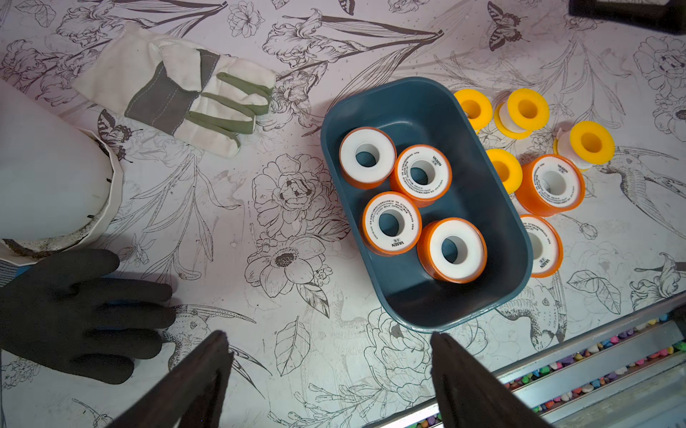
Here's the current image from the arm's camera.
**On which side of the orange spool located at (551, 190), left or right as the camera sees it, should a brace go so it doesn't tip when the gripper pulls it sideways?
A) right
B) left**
B

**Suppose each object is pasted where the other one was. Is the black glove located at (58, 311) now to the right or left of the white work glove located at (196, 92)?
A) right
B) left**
A

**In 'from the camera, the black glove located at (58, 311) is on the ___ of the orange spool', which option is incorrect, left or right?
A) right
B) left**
A

